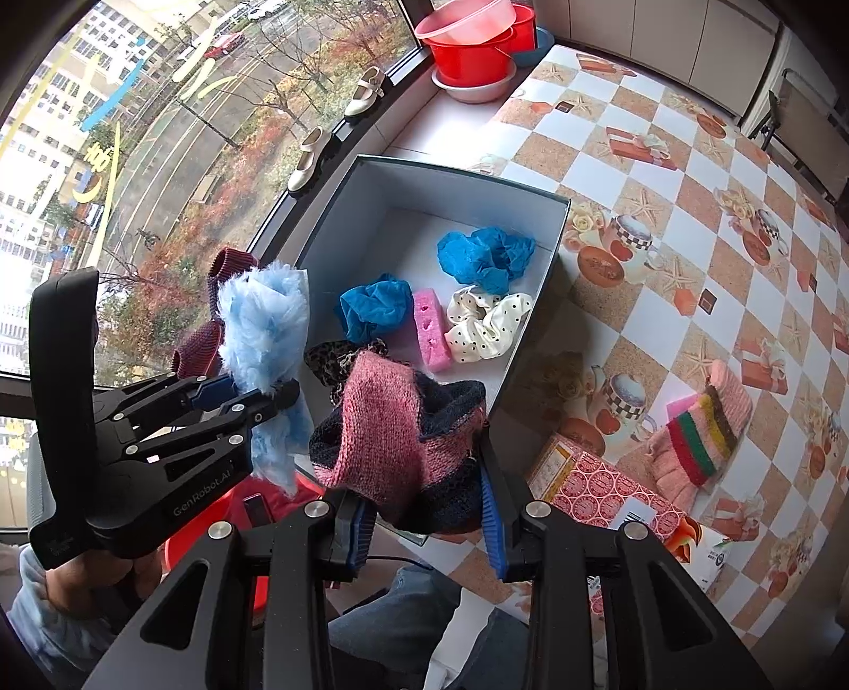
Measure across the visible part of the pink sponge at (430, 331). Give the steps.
True size ≈ 7.4 cm
Edge pixels: (422, 289), (439, 372)
Size in the image = √((439 − 422)² + (372 − 289)²) = 85 px
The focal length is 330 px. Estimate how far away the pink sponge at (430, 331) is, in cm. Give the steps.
Depth = focal length × true size ÷ size in the image = 330 × 7.4 ÷ 85 = 28.7 cm
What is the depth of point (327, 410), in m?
0.336
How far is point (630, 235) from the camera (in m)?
0.279
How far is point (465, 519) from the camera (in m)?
0.099
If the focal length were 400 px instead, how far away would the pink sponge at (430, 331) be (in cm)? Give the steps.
Depth = focal length × true size ÷ size in the image = 400 × 7.4 ÷ 85 = 34.8 cm
